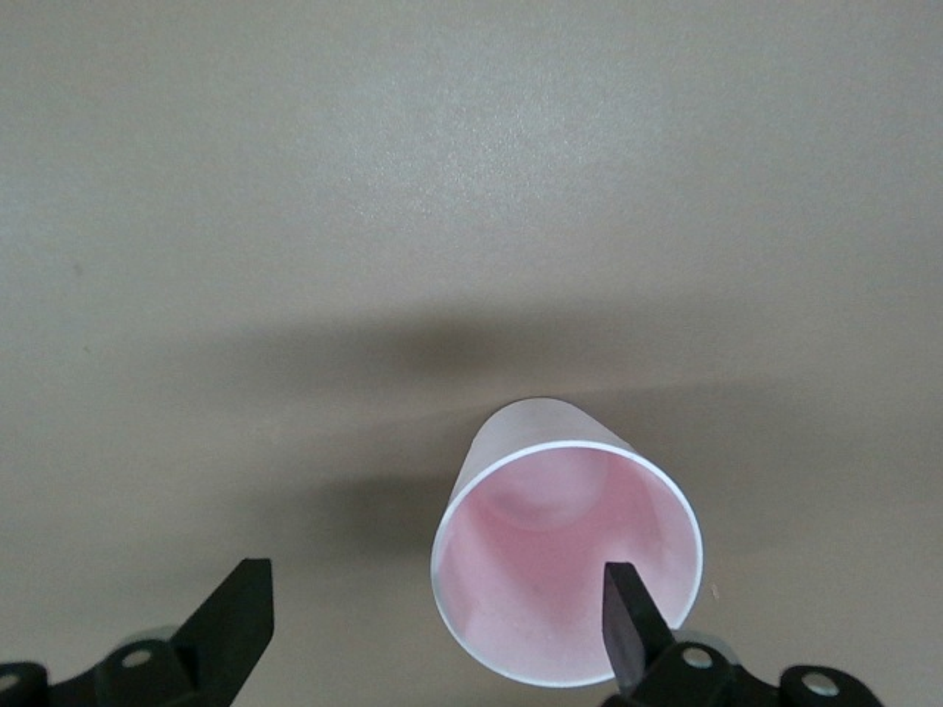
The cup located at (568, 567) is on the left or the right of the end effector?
Right
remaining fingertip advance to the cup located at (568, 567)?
Roughly 45 mm
